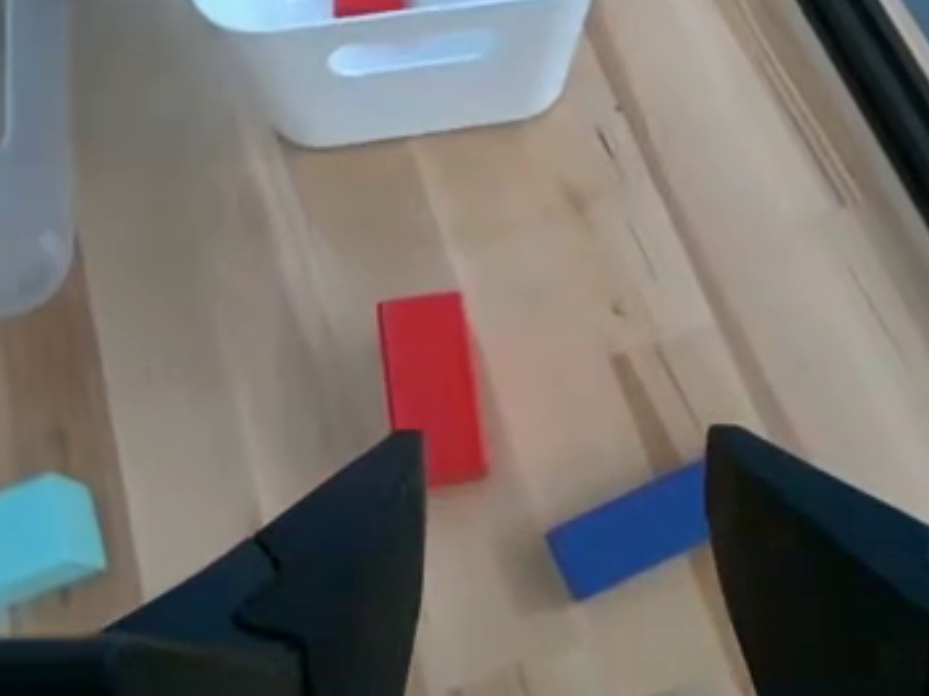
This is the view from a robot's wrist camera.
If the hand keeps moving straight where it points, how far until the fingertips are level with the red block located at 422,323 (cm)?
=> around 17.4 cm
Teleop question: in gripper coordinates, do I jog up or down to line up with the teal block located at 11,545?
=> down
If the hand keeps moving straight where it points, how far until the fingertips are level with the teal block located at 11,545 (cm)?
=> around 12.3 cm
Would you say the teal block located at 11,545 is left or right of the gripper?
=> left
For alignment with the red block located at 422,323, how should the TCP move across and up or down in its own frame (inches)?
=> left by 1.4 in / down by 1.9 in
